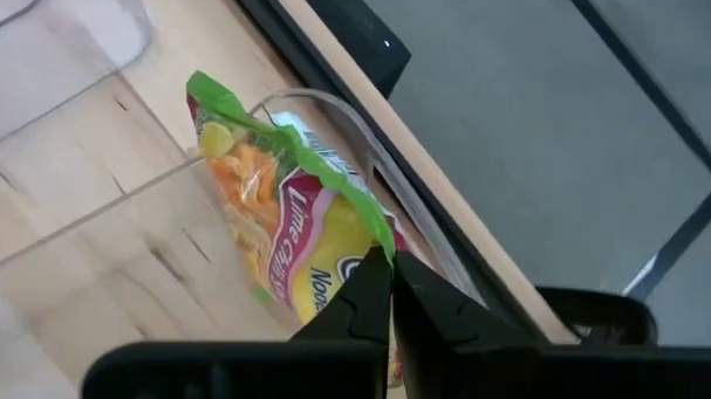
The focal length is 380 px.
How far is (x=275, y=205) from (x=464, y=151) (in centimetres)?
127.4

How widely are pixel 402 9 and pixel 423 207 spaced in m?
1.301

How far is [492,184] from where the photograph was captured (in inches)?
52.23

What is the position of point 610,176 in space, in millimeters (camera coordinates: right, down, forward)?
(967, -89, 1429)

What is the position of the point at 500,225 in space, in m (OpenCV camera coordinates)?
(0.501, 0.089, 1.309)

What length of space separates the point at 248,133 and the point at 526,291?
0.249 meters

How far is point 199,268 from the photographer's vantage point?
0.820ft

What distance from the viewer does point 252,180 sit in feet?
0.445

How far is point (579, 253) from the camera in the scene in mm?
1350

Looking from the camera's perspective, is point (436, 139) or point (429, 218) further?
point (436, 139)

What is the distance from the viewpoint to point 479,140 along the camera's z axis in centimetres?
134.5

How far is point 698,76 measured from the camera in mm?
1607

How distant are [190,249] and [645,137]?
1793 mm

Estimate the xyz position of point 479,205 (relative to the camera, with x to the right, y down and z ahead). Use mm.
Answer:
(426, 20, 1305)

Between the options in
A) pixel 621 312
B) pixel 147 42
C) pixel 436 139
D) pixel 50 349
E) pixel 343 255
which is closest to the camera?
pixel 343 255

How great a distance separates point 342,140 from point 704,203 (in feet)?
6.064

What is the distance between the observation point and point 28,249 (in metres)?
0.231

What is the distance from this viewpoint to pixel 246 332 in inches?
9.83

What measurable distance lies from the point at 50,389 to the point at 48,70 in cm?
20.0

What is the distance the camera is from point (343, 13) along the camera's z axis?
0.702 meters

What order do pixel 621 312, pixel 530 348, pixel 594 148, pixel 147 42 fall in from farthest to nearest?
pixel 594 148, pixel 621 312, pixel 147 42, pixel 530 348

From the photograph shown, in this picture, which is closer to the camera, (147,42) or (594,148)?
(147,42)
